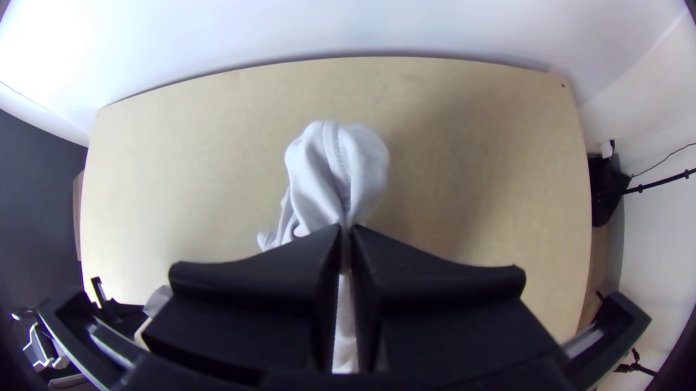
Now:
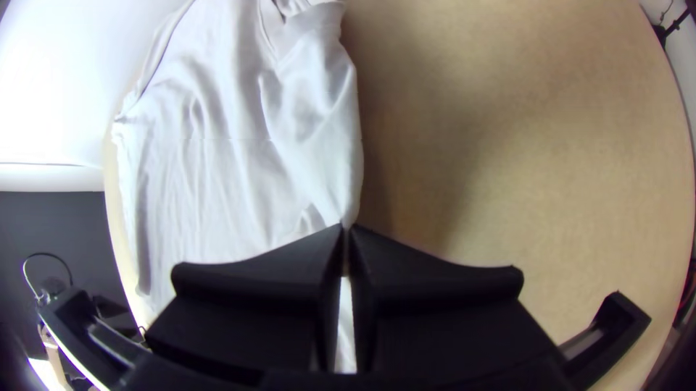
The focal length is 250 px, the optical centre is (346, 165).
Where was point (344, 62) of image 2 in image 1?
hidden
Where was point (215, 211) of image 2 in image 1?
hidden
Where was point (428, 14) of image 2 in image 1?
[483, 247]
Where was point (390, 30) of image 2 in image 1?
[462, 249]
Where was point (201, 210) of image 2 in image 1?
hidden
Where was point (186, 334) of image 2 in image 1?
on the gripper
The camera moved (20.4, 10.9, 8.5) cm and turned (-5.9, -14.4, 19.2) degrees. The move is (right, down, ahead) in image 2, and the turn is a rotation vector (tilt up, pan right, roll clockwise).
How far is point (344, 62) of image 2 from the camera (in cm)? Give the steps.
Same point in image 1: hidden, so can't triangulate
Depth ≈ 14.4 cm
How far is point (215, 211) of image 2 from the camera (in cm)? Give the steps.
Same point in image 1: hidden, so can't triangulate
Depth ≈ 22.2 cm
